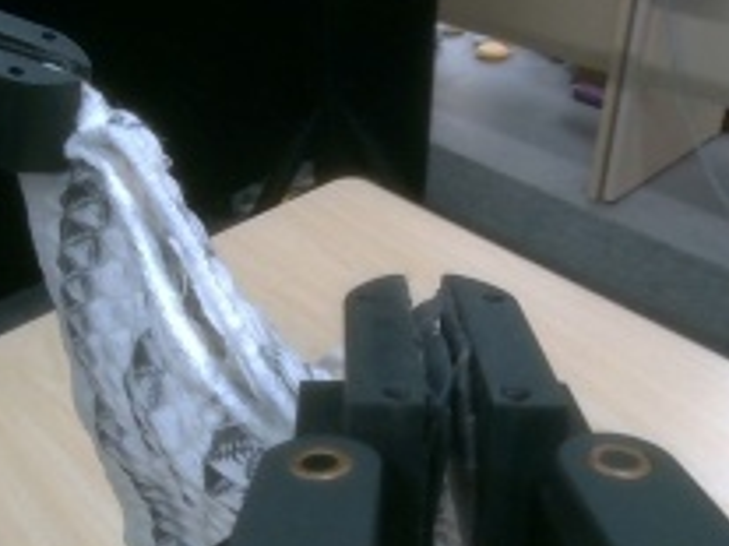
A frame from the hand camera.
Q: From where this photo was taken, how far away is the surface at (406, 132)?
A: 164.4 centimeters or so.
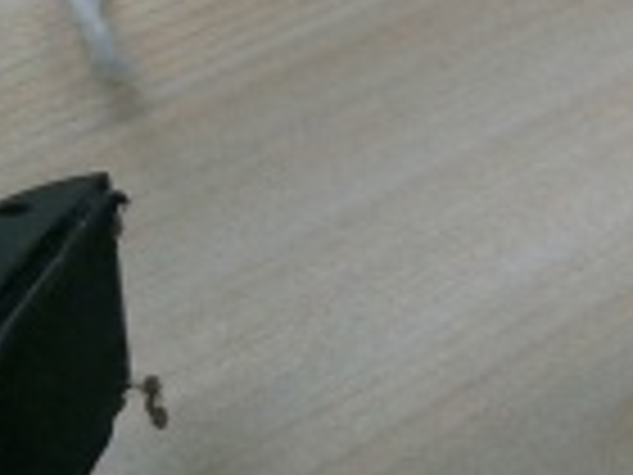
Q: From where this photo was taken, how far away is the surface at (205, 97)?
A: 13.6 centimeters or so.
